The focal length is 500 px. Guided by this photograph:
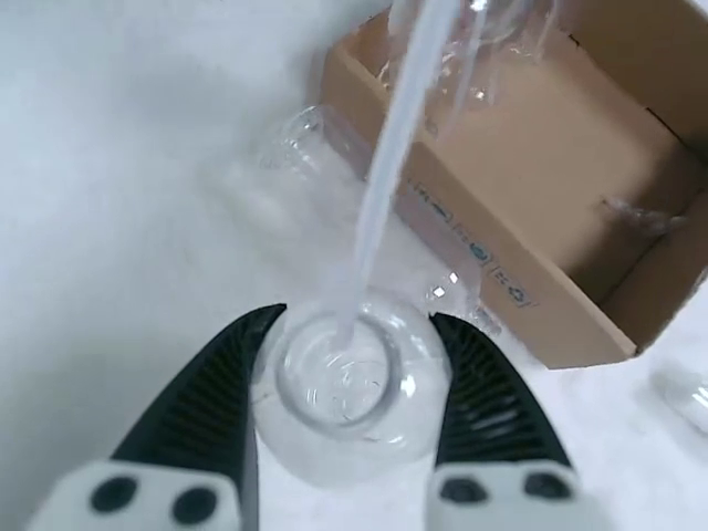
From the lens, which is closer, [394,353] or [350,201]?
[394,353]

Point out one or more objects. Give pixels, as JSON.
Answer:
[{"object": "open-necked clear bottle", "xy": [344, 391]}]

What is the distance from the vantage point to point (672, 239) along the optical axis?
23.1 centimetres

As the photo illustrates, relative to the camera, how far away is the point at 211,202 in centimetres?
21.3

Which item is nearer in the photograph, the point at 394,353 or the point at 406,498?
the point at 394,353

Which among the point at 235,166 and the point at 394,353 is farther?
the point at 235,166

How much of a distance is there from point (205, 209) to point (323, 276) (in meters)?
0.057

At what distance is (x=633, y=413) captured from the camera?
218 mm

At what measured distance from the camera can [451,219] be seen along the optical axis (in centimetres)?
20.0

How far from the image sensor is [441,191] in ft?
0.633

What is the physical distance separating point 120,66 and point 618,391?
0.868 ft

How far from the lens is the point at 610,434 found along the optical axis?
8.40 inches

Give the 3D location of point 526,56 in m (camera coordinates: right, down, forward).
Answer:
(0.085, -0.110, 0.263)

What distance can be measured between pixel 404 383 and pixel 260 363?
0.033 meters

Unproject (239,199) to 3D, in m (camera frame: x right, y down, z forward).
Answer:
(-0.054, -0.029, 0.215)

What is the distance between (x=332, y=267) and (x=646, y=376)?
5.88 inches

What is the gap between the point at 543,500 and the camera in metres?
0.074

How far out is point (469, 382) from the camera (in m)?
0.103
